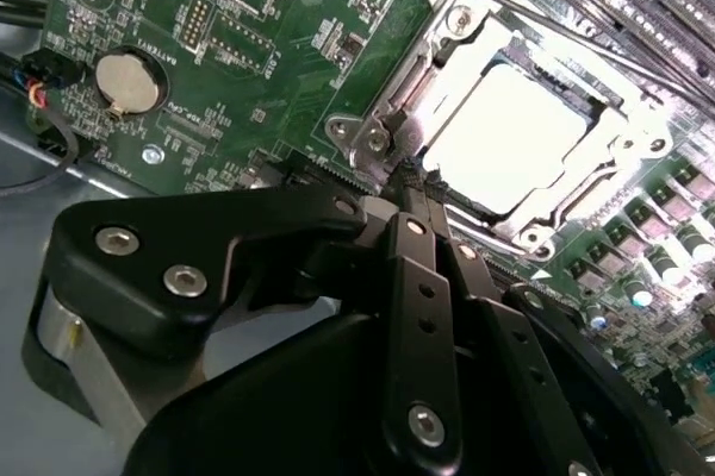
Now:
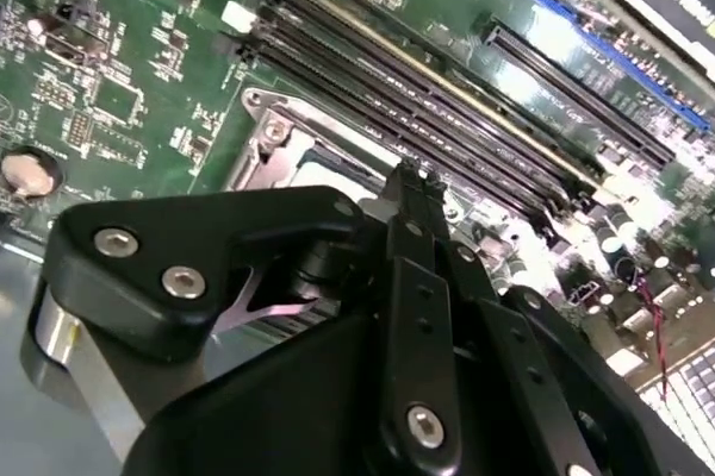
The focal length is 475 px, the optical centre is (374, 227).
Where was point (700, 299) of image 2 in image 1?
out of view
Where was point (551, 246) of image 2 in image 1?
out of view
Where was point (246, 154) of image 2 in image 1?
[416, 54]
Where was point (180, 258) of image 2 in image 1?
on the gripper
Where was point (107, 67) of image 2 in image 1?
out of view
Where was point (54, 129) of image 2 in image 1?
[164, 21]
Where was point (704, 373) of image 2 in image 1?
out of view
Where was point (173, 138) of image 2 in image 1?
[317, 35]
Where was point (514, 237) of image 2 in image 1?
out of view
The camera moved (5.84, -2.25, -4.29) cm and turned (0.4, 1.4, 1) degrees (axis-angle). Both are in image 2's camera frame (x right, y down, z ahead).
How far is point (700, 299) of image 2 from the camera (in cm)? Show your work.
In image 1: out of view, so can't triangulate
Depth: about 21.1 cm
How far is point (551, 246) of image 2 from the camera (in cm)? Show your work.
In image 1: out of view, so can't triangulate
Depth: about 19.4 cm
